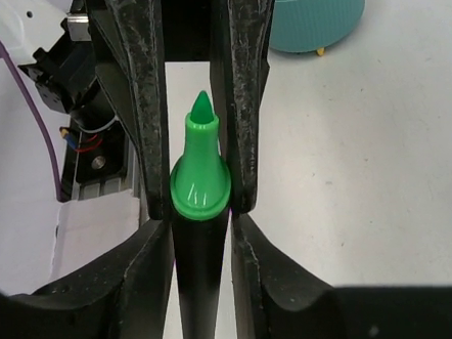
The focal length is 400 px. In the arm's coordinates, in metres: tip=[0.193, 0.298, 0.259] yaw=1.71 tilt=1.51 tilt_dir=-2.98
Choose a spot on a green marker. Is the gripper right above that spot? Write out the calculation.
Green marker: pixel (200, 180)
Going straight down, the gripper lands at: (203, 216)
Error right in the image ≈ 0.015 m
Error up in the image ≈ -0.016 m, after correcting for the viewing angle (in raw pixels, the point is above the landing spot)
Image right, in the arm's axes = (cos(yaw), sin(yaw)) = (cos(1.71), sin(1.71)) = (-0.139, 0.990)
Image up, in the arm's axes = (-sin(yaw), cos(yaw)) = (-0.990, -0.139)
Move = error right × image right + error up × image up = 0.015 × (-0.139, 0.990) + (-0.016) × (-0.990, -0.139) = (0.014, 0.017) m
New position = tip + move = (0.193, 0.298) + (0.014, 0.017) = (0.207, 0.315) m
Length of the move = √(0.014² + 0.017²) = 0.022 m
Lined up (within 0.02 m)? 0.022 ≥ 0.02, so no
